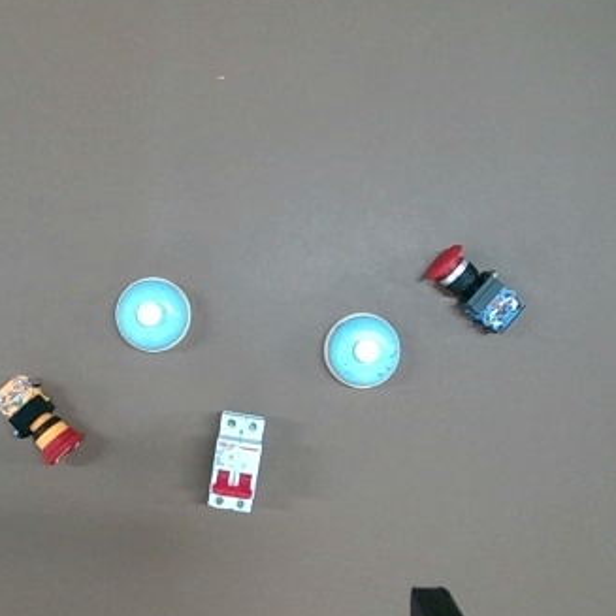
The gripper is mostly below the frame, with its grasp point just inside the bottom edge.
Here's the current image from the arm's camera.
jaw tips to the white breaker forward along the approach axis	422 mm
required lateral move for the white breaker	Right
